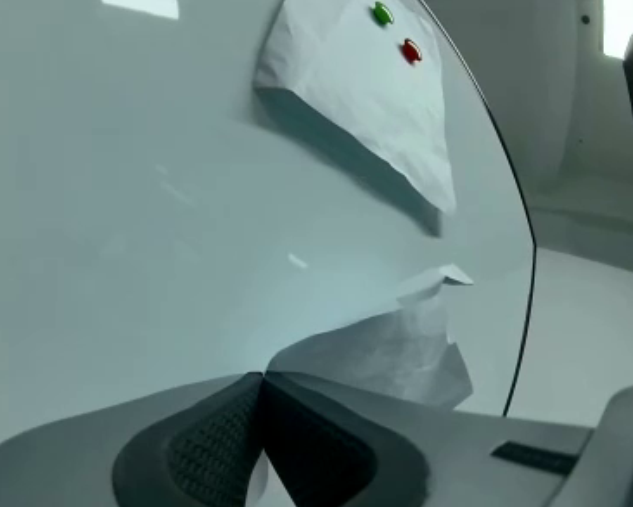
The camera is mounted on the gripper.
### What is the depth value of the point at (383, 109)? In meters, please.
~0.186 meters.

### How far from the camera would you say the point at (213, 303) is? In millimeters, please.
~106 millimeters.

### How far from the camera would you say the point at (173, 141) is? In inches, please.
~3.8 inches.

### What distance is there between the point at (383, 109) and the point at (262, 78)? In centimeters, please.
~10.1 centimeters.

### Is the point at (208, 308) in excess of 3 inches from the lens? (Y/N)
Y.

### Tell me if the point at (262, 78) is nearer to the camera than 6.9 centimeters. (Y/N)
N.

